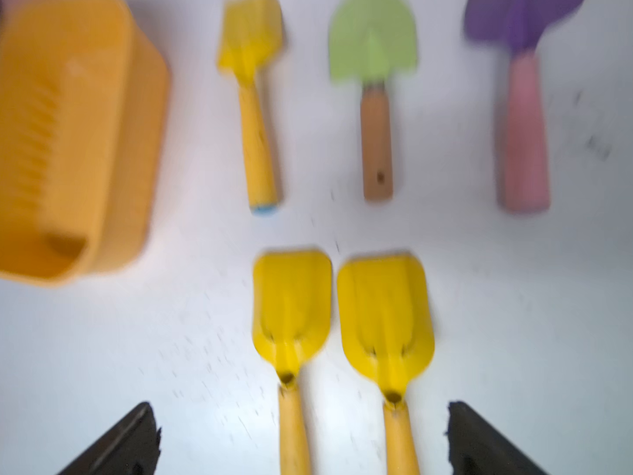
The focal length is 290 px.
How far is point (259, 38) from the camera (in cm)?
25.4
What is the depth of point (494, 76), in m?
0.242
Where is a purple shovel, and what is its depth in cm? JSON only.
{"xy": [508, 16], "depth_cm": 22.7}
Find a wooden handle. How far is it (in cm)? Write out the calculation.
Position in the image: (377, 158)
Opposite edges: (374, 87), (378, 200)
Apparent span = sqrt((378 - 374)^2 + (200 - 87)^2) = 113 px
Physical span ≈ 9.1 cm
Distance from the camera = focal length * physical span / apparent span = 290 * 9.1 / 113 = 23.4 cm
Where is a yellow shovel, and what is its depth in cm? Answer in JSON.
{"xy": [382, 292], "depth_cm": 22.5}
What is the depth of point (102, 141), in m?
0.324
